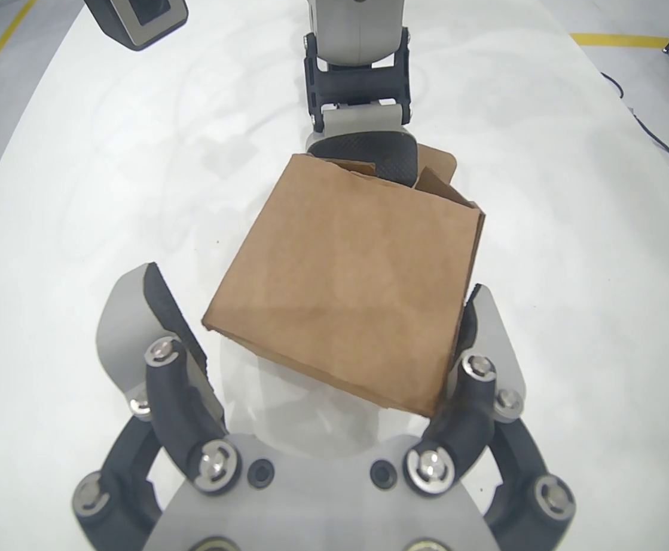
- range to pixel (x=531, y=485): 6.4 centimeters
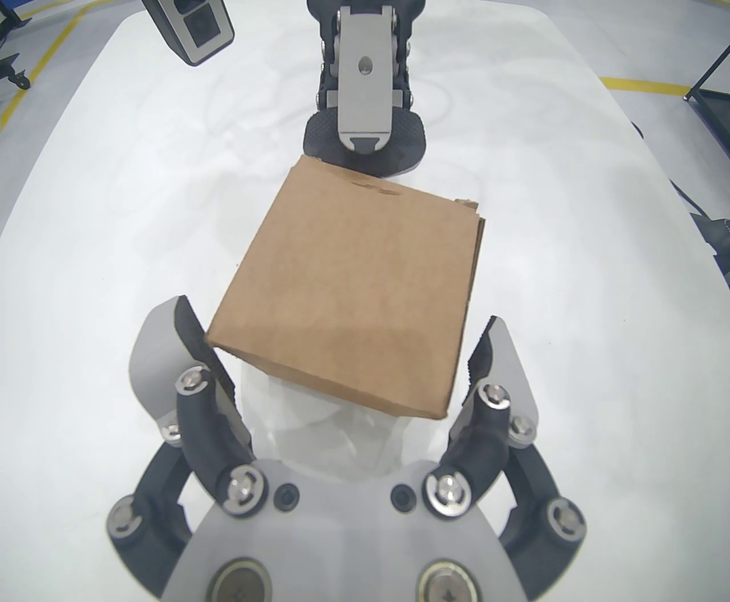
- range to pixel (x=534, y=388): 16.3 centimeters
